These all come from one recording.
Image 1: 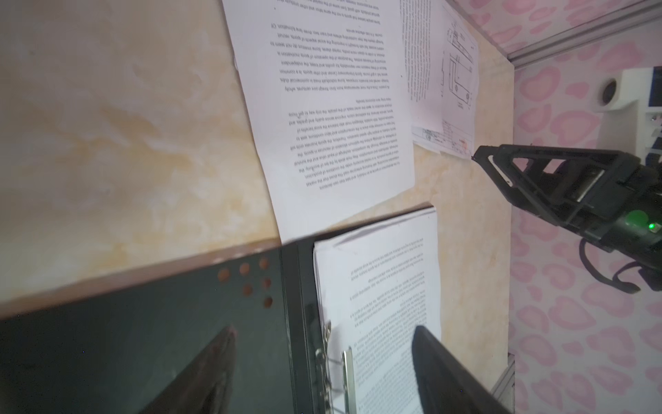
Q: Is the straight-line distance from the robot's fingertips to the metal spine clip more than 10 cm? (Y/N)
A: Y
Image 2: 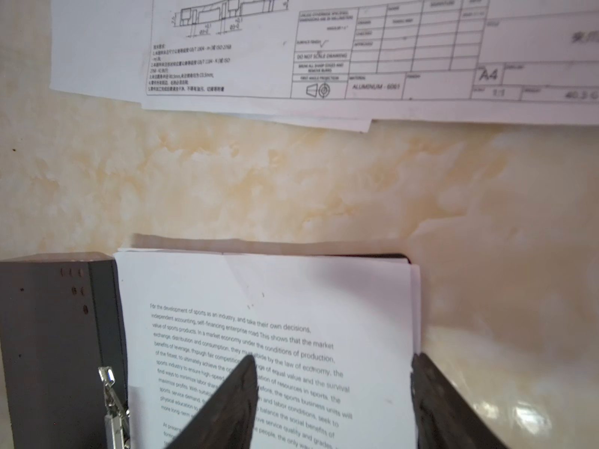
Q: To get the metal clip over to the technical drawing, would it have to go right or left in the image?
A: Right
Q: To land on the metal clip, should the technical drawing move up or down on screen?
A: Down
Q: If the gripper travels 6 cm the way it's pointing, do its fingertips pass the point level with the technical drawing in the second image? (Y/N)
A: N
